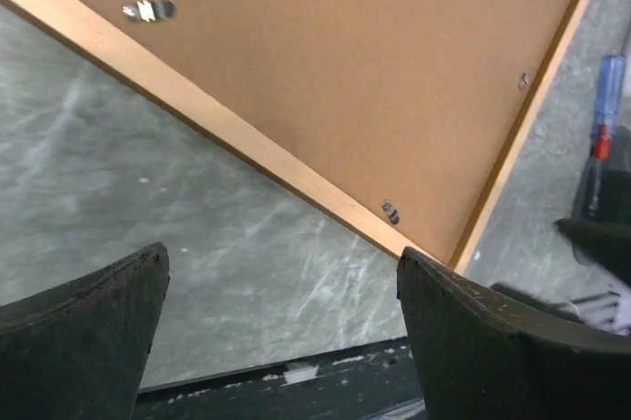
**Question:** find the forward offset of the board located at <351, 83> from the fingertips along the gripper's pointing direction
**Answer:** about 5.4 inches

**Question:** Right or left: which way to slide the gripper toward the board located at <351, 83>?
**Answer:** right

